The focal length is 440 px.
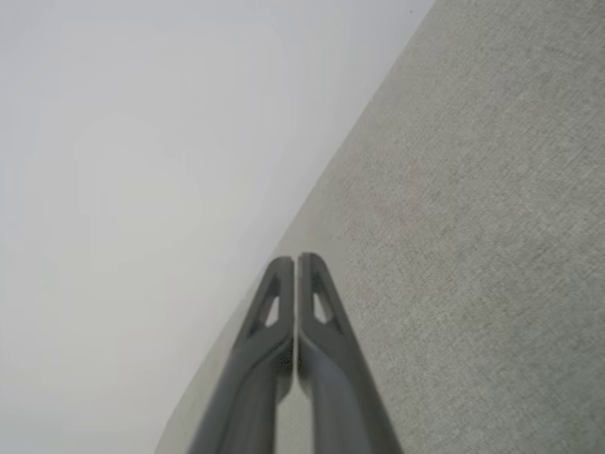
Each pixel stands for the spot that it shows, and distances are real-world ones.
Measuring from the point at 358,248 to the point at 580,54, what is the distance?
6.69 inches

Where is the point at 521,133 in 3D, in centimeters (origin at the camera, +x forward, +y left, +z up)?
(20.9, -10.6, 4.5)

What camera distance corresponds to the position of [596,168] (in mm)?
170

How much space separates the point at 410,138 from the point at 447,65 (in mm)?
56

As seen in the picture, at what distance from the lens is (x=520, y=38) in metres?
0.235

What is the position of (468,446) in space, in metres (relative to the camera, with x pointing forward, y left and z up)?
(0.184, -0.067, -0.089)

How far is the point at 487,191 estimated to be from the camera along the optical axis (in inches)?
8.50

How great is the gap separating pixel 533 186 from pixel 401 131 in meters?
0.135

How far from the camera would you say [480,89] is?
24.9cm

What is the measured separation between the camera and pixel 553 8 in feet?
0.725

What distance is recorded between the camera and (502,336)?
18.4cm

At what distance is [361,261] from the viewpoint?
29.4 centimetres

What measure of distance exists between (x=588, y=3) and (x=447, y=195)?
0.114m

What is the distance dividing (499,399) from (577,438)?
0.102ft

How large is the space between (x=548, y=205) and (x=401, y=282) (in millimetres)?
91

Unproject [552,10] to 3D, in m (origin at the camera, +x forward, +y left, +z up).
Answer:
(0.222, -0.132, 0.115)

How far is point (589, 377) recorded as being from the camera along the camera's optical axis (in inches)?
5.97

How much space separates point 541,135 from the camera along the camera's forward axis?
19.8 centimetres
